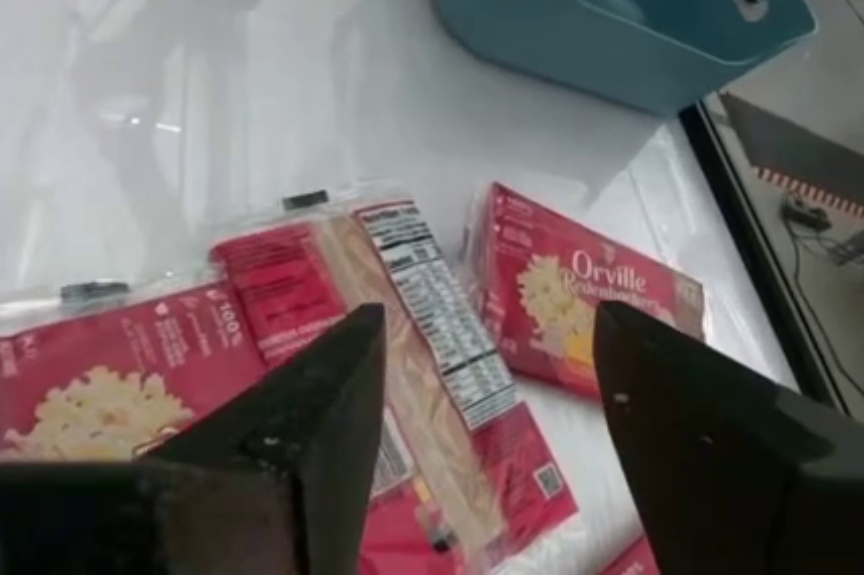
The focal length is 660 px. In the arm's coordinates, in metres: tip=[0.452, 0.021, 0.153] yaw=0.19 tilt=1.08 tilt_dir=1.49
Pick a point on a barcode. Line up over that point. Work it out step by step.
Barcode: pixel (550, 477)
Spot straight below the gripper: (248, 519)
Offset right in the picture: about 0.123 m
Offset up in the picture: about 0.029 m
Picture right, in the arm's axes = (cos(yaw), sin(yaw)) = (cos(0.19), sin(0.19)) = (0.982, 0.189)
Picture up, in the arm's axes = (-sin(yaw), cos(yaw)) = (-0.189, 0.982)
Move = offset right * picture right + offset up * picture up = 0.123 * (0.982, 0.189) + 0.029 * (-0.189, 0.982) = (0.115, 0.052) m
Goal = tip + move = (0.452, 0.021) + (0.115, 0.052) = (0.567, 0.073) m
Length of the move = sqrt(0.115^2 + 0.052^2) = 0.126 m
Lined up before the move (within 0.02 m)? 0.126 >= 0.02, so no
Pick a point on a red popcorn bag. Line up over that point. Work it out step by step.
Red popcorn bag: pixel (554, 269)
Spot straight below the gripper: (248, 519)
Offset right in the picture: about 0.137 m
Offset up in the picture: about 0.136 m
Picture right, in the arm's axes = (cos(yaw), sin(yaw)) = (cos(0.19), sin(0.19)) = (0.982, 0.189)
Picture up, in the arm's axes = (-sin(yaw), cos(yaw)) = (-0.189, 0.982)
Move = offset right * picture right + offset up * picture up = 0.137 * (0.982, 0.189) + 0.136 * (-0.189, 0.982) = (0.109, 0.159) m
Goal = tip + move = (0.452, 0.021) + (0.109, 0.159) = (0.561, 0.180) m
Length of the move = sqrt(0.109^2 + 0.159^2) = 0.193 m
Lined up before the move (within 0.02 m)? 0.193 >= 0.02, so no
